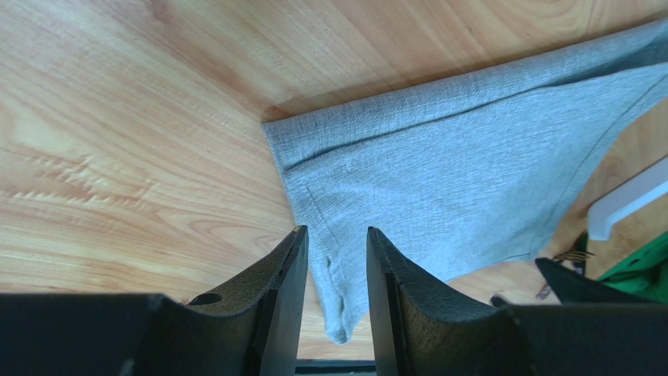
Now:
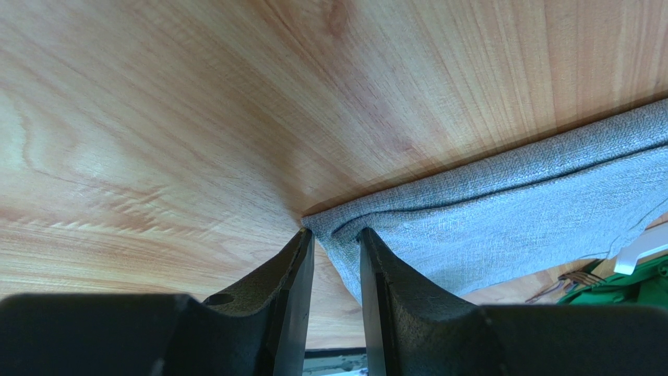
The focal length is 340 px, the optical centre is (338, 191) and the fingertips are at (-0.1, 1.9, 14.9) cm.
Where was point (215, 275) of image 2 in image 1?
[167, 251]
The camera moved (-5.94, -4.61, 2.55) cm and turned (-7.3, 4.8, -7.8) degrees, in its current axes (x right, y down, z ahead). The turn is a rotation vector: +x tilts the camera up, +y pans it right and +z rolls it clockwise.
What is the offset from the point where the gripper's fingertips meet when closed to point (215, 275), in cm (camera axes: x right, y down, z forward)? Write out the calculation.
Same point in image 1: (167, 251)
Lens distortion: small
Without the rotation = (167, 251) rotated by (7.3, -4.8, 7.8) degrees = (128, 182)
Shift in y = 182 - 275 = -93 px
Pixels from centre = 182 - 191 = -9 px
Depth = (focal length * move down - pixels from centre * move ahead) / shift = (340 * (-4.61) - (-9) * 2.55) / (-93) = (-1567.4 - (-22.95)) / (-93) = -1544.45 / (-93) = 16.6 cm
Right of the camera = (x - centre x) * depth / focal length = (215 - 338) * 16.6 / 340 = -6.0 cm
Down from the camera = (y - centre y) * depth / focal length = (275 - 191) * 16.6 / 340 = 4.1 cm
From the fingertips = (right, down, depth) - fingertips = (-6.0, 4.1, 16.6) - (-0.1, 1.9, 14.9) = (-5.9, 2.2, 1.7) cm
Would the fingertips close on that exact spot? no
